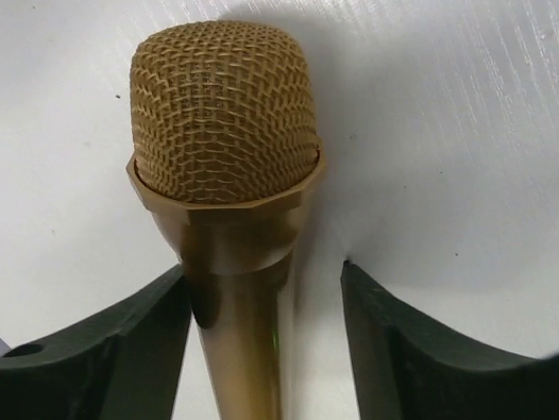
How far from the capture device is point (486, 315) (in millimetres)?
143

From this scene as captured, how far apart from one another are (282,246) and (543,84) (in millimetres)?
76

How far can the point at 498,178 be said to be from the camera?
117 mm

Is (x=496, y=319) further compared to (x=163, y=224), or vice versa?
(x=496, y=319)

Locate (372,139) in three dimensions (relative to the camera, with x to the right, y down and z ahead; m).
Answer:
(0.027, -0.021, 0.123)

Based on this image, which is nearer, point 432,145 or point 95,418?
point 95,418

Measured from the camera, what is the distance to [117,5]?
125 millimetres

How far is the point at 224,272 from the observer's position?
10.9 centimetres

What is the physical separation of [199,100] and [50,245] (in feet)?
0.489

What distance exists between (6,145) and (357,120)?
0.143 meters

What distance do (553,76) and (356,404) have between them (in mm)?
159

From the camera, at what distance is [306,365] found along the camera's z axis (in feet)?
0.617

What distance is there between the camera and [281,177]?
9.8 centimetres

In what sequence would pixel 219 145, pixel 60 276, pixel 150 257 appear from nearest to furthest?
pixel 219 145 → pixel 150 257 → pixel 60 276

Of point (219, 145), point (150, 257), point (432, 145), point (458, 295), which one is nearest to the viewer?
point (219, 145)

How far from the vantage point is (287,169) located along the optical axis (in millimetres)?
99

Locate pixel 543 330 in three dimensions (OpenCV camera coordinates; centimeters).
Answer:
(9.1, 4.1, 13.9)

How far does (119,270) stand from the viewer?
0.193m

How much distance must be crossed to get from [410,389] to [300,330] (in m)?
0.111

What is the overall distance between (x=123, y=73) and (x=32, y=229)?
104mm

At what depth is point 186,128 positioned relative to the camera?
91 millimetres

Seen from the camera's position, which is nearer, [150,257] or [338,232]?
[338,232]

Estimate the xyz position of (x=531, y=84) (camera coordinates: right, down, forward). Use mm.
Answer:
(63, -31, 102)
